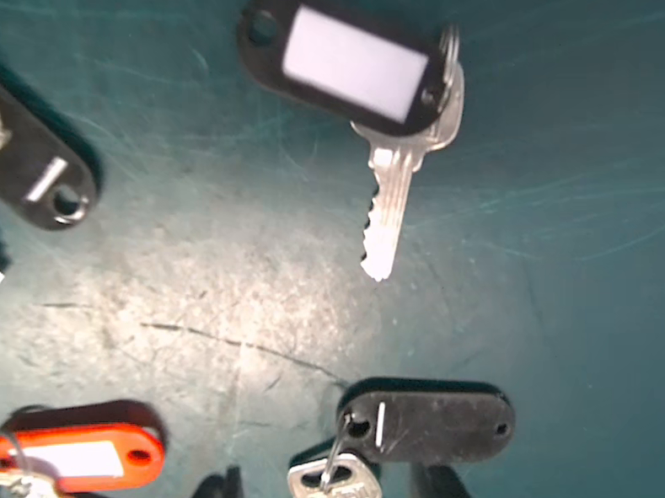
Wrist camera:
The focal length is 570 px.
**From the camera's view, does putting your hand on the right side of the orange-tagged key at (x=111, y=455) and pushing move the orange-tagged key at (x=111, y=455) toward the small silver metal key at (x=353, y=494)?**
No.

**Which object has less sideways clearance from the picture's left border, the orange-tagged key at (x=111, y=455) or the black-tagged key at (x=325, y=55)?**
The orange-tagged key.

**If a printer prints this photo starting from its top edge, which of the black-tagged key at (x=325, y=55) or the orange-tagged key at (x=111, y=455) gets printed first?**
The black-tagged key.

**Cropping in from just one edge, from which edge, bottom or top, would the black-tagged key at (x=325, y=55) survive longer than the orange-tagged key at (x=111, y=455)?**
Bottom.

